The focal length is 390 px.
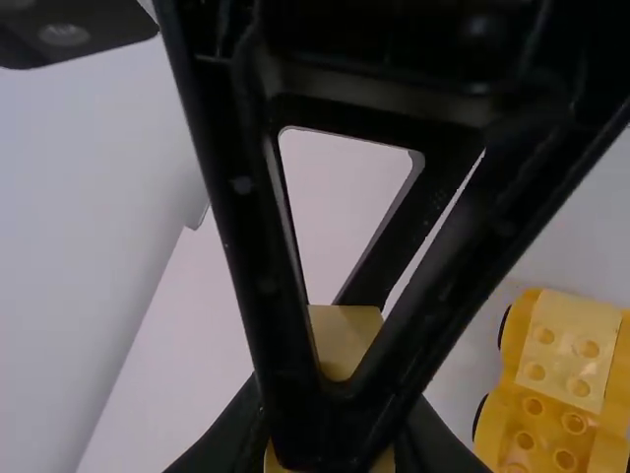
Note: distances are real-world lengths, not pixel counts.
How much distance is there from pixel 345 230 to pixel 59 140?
11.07 inches

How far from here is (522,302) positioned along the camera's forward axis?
0.617 ft

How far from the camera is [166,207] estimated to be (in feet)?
1.454

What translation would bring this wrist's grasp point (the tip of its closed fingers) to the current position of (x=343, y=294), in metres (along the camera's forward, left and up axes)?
(0.002, -0.004, 0.021)

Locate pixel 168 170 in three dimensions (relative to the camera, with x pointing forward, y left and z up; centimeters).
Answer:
(43.4, 17.5, 7.9)

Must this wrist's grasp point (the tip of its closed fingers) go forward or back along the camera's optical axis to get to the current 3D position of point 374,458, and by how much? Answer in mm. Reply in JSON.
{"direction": "back", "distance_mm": 33}

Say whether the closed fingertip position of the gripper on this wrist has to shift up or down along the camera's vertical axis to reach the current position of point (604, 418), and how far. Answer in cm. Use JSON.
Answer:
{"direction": "down", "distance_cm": 4.0}

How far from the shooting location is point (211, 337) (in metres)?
0.353

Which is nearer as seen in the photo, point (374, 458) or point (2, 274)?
point (374, 458)

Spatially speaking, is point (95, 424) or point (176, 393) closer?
point (176, 393)

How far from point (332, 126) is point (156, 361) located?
1.248 ft

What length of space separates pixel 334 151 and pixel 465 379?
20.7 centimetres

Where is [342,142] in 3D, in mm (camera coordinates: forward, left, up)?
(330, -16, 84)

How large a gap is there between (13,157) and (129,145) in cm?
9.8

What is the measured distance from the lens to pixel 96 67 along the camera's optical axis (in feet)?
1.180

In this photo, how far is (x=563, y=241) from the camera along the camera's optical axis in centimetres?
21.1

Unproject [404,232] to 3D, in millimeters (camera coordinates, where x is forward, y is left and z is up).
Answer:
(94, -20, 2)

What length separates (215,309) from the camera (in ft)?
1.188

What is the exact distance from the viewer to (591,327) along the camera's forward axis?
0.160 meters

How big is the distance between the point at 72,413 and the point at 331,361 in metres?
0.485

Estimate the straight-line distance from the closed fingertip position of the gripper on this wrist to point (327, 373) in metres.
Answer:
0.028

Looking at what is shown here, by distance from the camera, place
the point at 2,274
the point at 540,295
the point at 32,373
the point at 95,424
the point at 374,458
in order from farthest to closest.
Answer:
the point at 95,424
the point at 32,373
the point at 2,274
the point at 540,295
the point at 374,458

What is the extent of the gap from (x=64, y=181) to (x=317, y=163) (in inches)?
9.63

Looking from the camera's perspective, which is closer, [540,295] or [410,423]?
[410,423]

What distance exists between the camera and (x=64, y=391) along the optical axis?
41.5 centimetres

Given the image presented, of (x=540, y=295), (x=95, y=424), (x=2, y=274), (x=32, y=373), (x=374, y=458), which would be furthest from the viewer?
(x=95, y=424)

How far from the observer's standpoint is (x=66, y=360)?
408 mm
